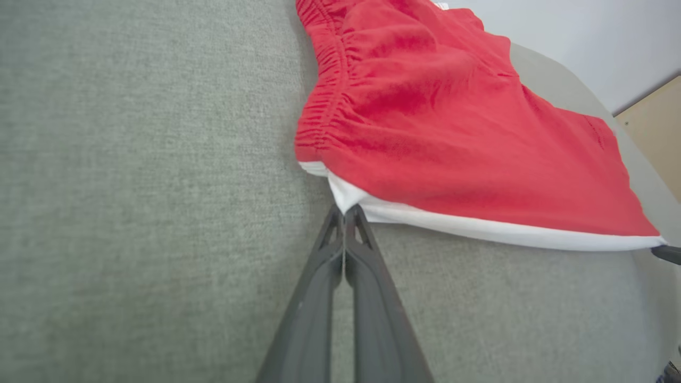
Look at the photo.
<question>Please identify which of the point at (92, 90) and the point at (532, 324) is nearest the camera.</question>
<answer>point at (92, 90)</answer>
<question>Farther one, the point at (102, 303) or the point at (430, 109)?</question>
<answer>point at (430, 109)</answer>
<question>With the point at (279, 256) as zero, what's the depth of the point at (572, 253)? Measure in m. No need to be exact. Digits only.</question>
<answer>0.07</answer>
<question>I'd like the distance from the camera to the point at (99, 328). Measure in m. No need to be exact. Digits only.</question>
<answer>0.07</answer>
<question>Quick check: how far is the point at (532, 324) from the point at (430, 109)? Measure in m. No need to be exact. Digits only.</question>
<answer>0.13</answer>
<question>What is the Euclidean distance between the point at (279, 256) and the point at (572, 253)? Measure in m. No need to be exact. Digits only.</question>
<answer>0.19</answer>
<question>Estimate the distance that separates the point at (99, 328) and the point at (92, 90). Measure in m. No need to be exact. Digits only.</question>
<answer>0.09</answer>
